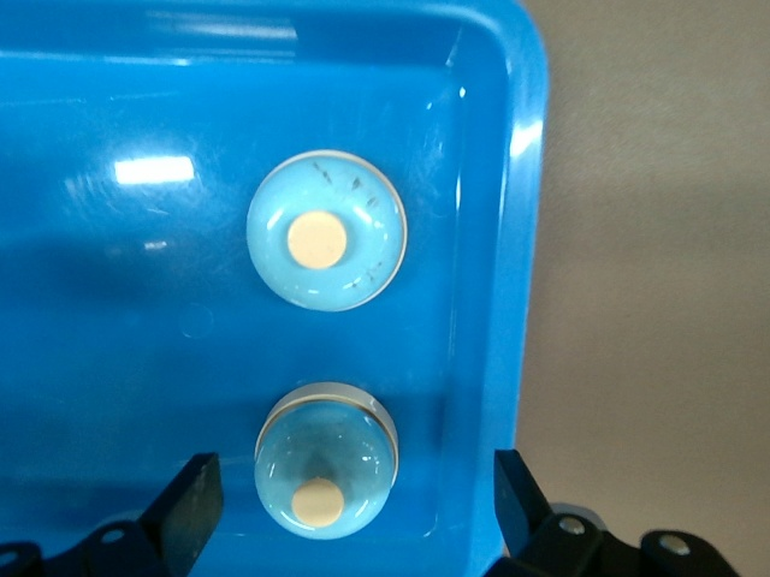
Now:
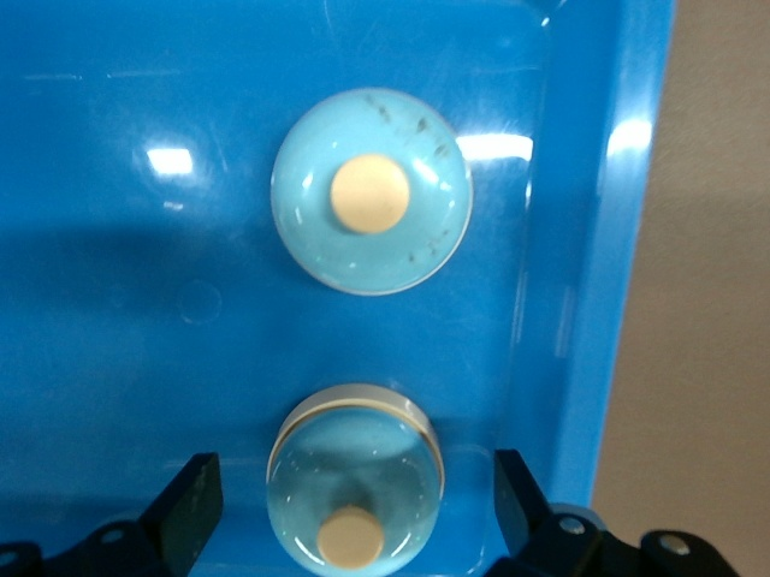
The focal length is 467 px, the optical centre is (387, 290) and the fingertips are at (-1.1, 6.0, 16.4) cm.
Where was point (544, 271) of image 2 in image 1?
[469, 278]
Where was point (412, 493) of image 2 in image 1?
[367, 467]
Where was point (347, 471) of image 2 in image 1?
[315, 451]
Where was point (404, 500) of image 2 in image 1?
[362, 473]
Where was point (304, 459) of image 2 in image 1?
[283, 443]
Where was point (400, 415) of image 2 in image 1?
[358, 405]
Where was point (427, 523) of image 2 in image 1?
[382, 491]
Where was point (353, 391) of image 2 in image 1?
[320, 388]
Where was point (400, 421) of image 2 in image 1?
[358, 410]
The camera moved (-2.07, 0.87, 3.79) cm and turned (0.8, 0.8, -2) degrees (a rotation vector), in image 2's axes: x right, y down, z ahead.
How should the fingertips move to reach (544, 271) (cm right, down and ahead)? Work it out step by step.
Match in image 1: (469, 278)
Lens distortion: small
Corrected for the turn = (469, 278) rotated by (-0.8, -0.8, 2) degrees = (463, 287)
Shift in x = 463 − 544 = -81 px
Pixels from centre = 463 − 387 = 76 px
Depth = (focal length × move right − pixels from centre × move ahead) ÷ shift = (467 × (-2.07) − 76 × 3.79) ÷ (-81) = (-966.69 − 288.04) ÷ (-81) = -1254.73 ÷ (-81) = 15.5 cm
Right of the camera = (x − centre x) × depth ÷ focal length = (544 − 387) × 15.5 ÷ 467 = 5.2 cm
Down from the camera = (y − centre y) × depth ÷ focal length = (271 − 290) × 15.5 ÷ 467 = -0.6 cm
From the fingertips = (right, down, depth) − fingertips = (5.2, -0.6, 15.5) − (-1.1, 6.0, 16.4) = (6.3, -6.6, -0.9) cm
Between the fingers? no
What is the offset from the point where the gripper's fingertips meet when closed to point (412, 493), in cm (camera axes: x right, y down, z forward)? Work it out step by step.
Match in image 1: (367, 467)
Lens distortion: small
Corrected for the turn = (367, 467) rotated by (-0.8, -0.8, 2) degrees = (354, 474)
Shift in x = 354 − 412 = -58 px
Pixels from centre = 354 − 387 = -33 px
Depth = (focal length × move right − pixels from centre × move ahead) ÷ shift = (467 × (-2.07) − (-33) × 3.79) ÷ (-58) = (-966.69 − (-125.07)) ÷ (-58) = -841.62 ÷ (-58) = 14.5 cm
Right of the camera = (x − centre x) × depth ÷ focal length = (412 − 387) × 14.5 ÷ 467 = 0.8 cm
Down from the camera = (y − centre y) × depth ÷ focal length = (493 − 290) × 14.5 ÷ 467 = 6.3 cm
From the fingertips = (right, down, depth) − fingertips = (0.8, 6.3, 14.5) − (-1.1, 6.0, 16.4) = (1.9, 0.3, -1.9) cm
Between the fingers? yes
